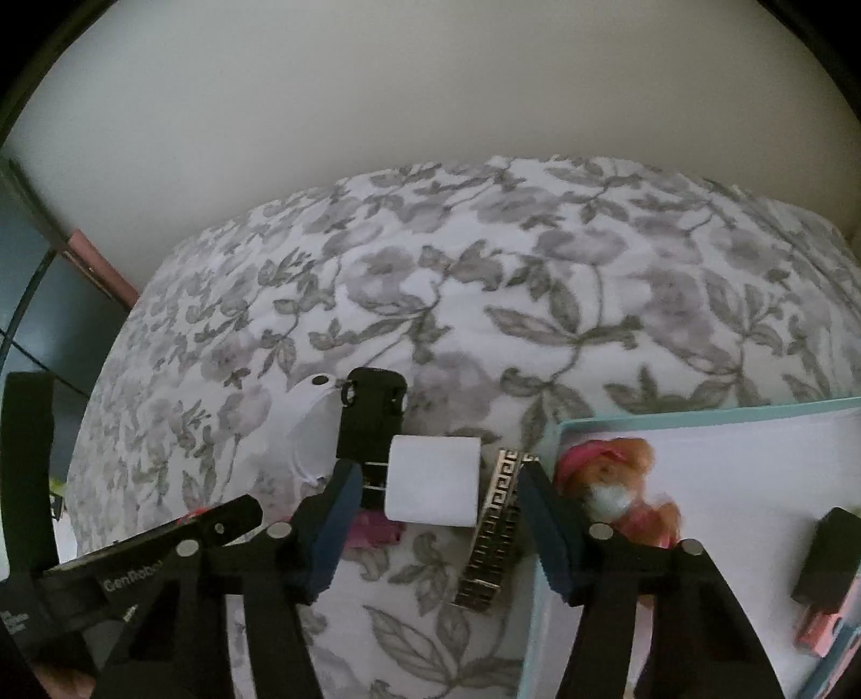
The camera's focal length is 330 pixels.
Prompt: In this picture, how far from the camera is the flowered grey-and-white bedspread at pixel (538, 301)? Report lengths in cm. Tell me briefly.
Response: 19.6 cm.

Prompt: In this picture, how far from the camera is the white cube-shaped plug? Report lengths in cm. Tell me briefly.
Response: 14.0 cm.

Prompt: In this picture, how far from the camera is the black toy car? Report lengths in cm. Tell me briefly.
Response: 16.6 cm.

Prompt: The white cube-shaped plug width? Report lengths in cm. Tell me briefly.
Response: Looks like 4.1 cm.

